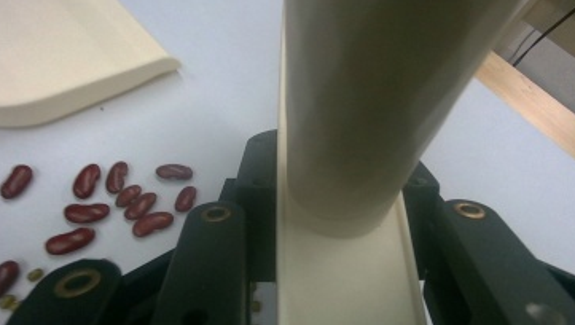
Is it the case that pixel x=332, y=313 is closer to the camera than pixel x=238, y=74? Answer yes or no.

Yes.

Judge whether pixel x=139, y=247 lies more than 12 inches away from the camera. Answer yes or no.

No.

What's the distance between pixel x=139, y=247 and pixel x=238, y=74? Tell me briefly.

The direct distance between pixel x=139, y=247 and pixel x=238, y=74 works out to 4.7 inches.

